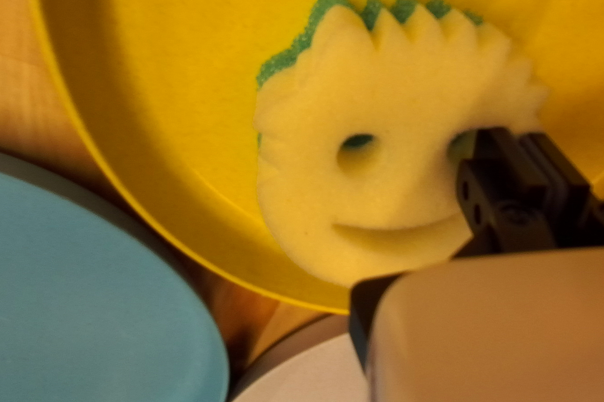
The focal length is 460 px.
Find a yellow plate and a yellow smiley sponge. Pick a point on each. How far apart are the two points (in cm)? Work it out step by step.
Yellow plate: at (171, 8), depth ≈ 14.7 cm
Yellow smiley sponge: at (398, 76), depth ≈ 13.7 cm
Difference across the image ≈ 7.4 cm
Depth difference = 14.7 - 13.7 = 1.0 cm
Distance = √(difference across the image² + depth difference²) = √(7.4² + 1.0²) = 7.5 cm
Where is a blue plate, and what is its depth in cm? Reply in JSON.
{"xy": [58, 314], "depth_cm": 21.4}
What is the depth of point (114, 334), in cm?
22.6
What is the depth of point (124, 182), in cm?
15.5
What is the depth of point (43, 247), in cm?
19.2
